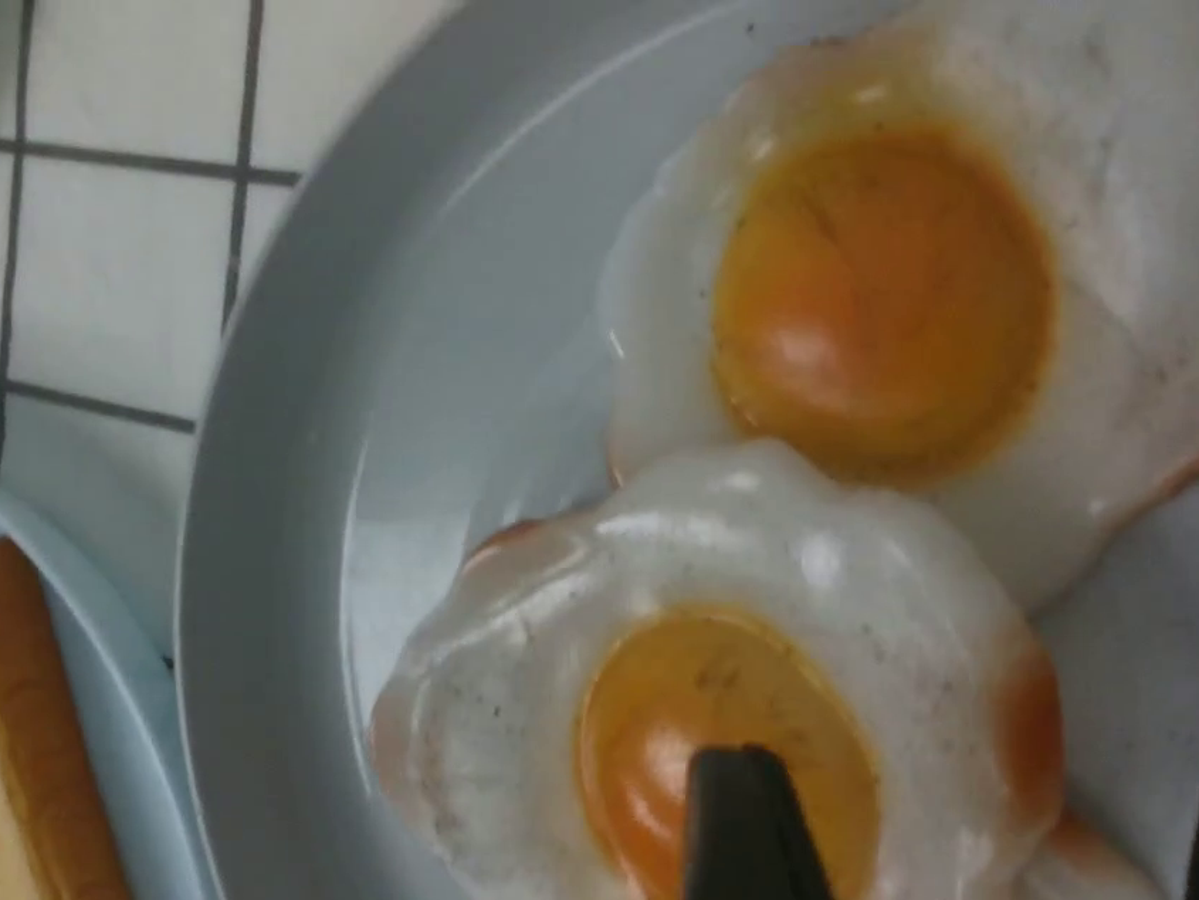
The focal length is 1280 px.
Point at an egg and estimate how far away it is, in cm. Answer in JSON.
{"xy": [752, 608], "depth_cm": 15.3}
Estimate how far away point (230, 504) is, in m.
0.19
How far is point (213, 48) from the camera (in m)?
0.20
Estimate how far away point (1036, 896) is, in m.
0.15
